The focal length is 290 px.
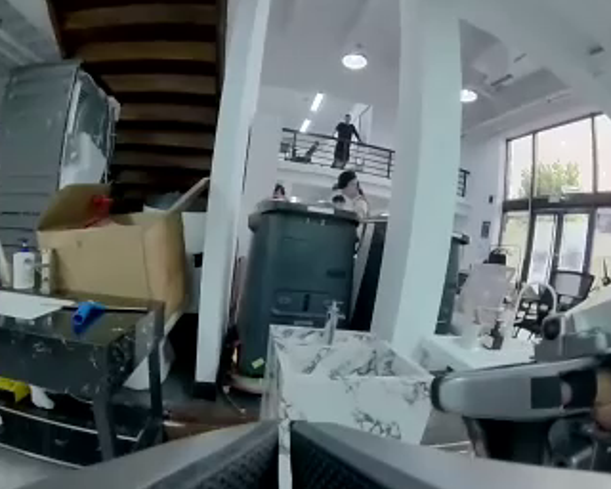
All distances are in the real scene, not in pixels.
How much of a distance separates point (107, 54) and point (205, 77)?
2.539ft

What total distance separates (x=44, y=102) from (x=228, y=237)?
1.238 metres

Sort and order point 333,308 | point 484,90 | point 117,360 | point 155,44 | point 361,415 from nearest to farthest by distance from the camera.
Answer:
point 117,360 < point 361,415 < point 333,308 < point 155,44 < point 484,90

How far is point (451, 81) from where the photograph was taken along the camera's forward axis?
121.4cm

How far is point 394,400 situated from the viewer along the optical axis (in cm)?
69.8

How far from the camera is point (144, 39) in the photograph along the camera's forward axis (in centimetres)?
175.1

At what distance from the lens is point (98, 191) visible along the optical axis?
1.269m

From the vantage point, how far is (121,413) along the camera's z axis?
0.913 meters

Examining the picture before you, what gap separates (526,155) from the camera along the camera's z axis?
6327 mm

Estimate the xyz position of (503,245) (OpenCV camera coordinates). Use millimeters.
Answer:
(5104, -84, 6819)

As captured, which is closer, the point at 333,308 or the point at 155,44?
the point at 333,308

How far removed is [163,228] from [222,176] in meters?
0.348

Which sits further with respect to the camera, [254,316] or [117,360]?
[254,316]

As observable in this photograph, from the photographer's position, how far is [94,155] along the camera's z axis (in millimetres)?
1402

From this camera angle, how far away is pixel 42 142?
1.109 m

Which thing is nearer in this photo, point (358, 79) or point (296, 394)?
point (296, 394)

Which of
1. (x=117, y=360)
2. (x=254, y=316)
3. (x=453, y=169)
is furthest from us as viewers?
(x=254, y=316)

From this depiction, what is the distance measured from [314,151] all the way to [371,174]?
4.729 feet

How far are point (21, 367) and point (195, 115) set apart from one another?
2.306m

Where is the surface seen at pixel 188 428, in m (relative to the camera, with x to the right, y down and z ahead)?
(-0.498, 0.788, 1.020)

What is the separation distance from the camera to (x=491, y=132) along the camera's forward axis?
7.042 meters

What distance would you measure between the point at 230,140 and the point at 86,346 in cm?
102.7

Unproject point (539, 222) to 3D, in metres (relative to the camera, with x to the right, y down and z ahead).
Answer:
(5.413, -0.640, 5.845)
